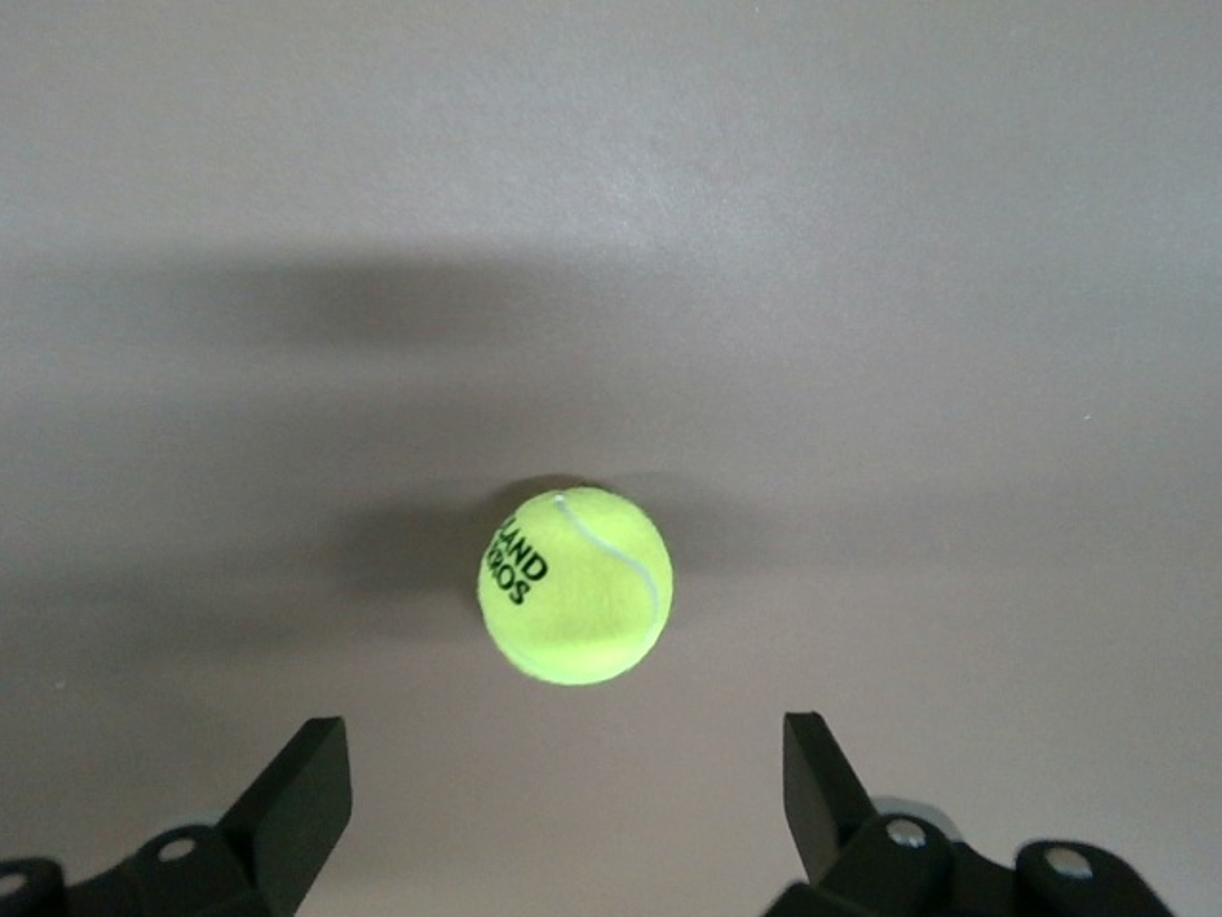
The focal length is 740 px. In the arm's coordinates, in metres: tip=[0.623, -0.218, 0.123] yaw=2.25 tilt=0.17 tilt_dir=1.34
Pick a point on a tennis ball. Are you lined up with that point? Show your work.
Tennis ball: pixel (575, 572)
Going straight down, the gripper lands at: (554, 597)
Offset right in the picture ≈ 0.007 m
Offset up in the picture ≈ 0.007 m
Picture right, in the arm's axes = (cos(yaw), sin(yaw)) = (cos(2.25), sin(2.25)) = (-0.628, 0.778)
Picture up, in the arm's axes = (-sin(yaw), cos(yaw)) = (-0.778, -0.628)
Move = offset right · picture right + offset up · picture up = 0.007 · (-0.628, 0.778) + 0.007 · (-0.778, -0.628) = (-0.010, 0.001) m
Target = tip + move = (0.623, -0.218) + (-0.010, 0.001) = (0.613, -0.217) m
Length of the move = √((-0.010)² + 0.001²) = 0.010 m
Lined up (within 0.02 m)? 0.010 < 0.02, so yes
